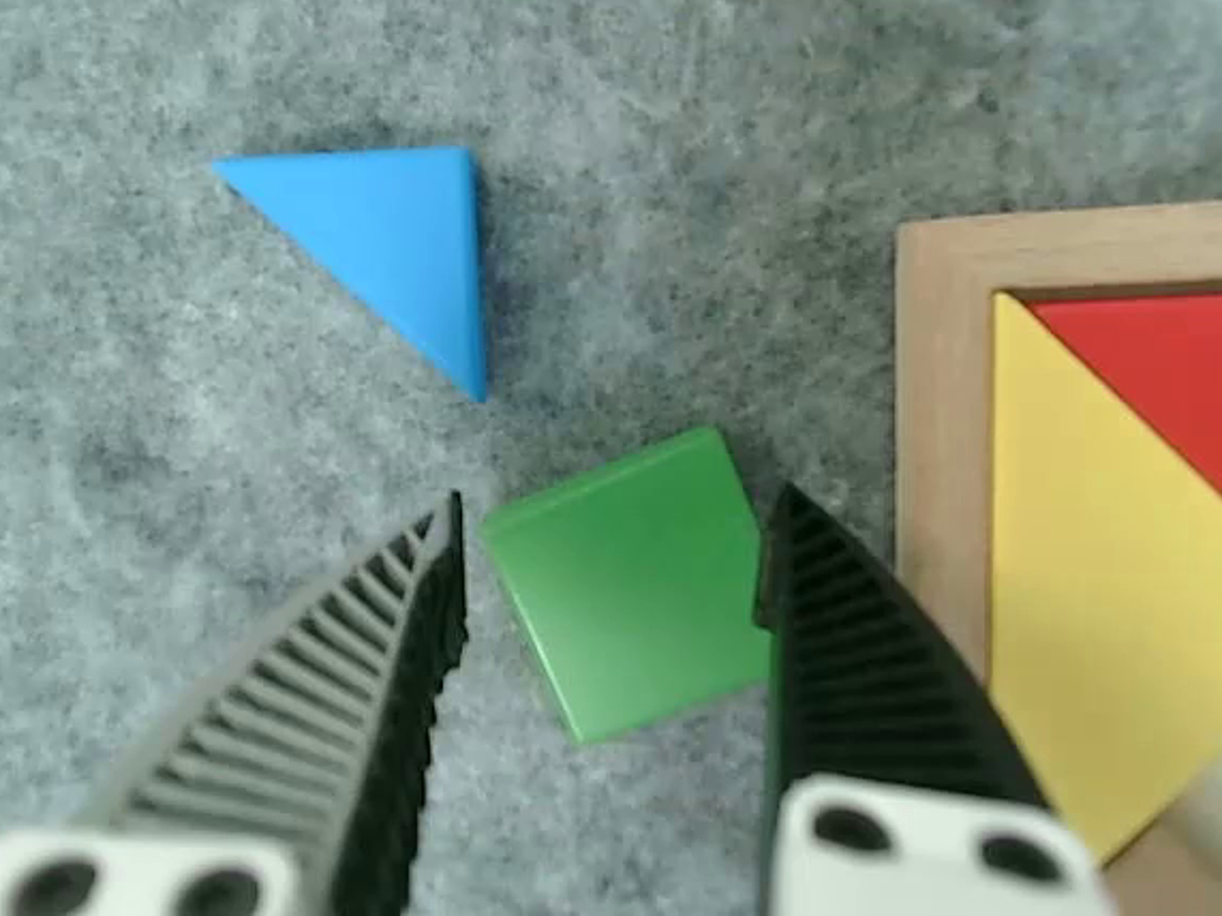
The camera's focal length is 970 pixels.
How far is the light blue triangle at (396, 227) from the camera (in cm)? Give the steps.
Physical size ≈ 2.2 cm
Edge pixels: (345, 285), (467, 148)
Apparent size = √((467 − 345)² + (285 − 148)²) = 183 px
Distance = focal length × physical size / apparent size = 970 × 2.2 / 183 = 11.7 cm
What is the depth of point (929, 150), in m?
0.122
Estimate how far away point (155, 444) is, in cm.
13.3
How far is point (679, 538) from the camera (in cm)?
12.2
